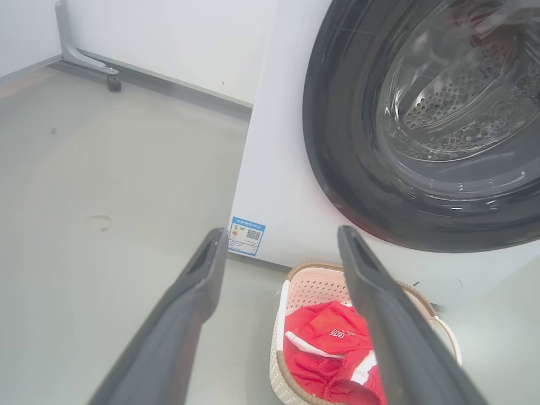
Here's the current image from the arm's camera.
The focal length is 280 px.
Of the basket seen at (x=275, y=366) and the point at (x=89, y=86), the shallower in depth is the basket seen at (x=275, y=366).
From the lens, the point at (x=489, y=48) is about 32.7 cm away.
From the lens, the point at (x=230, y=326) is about 53.3 cm away.
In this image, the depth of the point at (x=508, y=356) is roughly 60.9 cm.
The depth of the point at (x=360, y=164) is 39.7 cm.
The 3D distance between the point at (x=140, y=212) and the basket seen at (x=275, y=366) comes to 49.3 cm.
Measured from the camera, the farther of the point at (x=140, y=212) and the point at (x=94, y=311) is the point at (x=140, y=212).
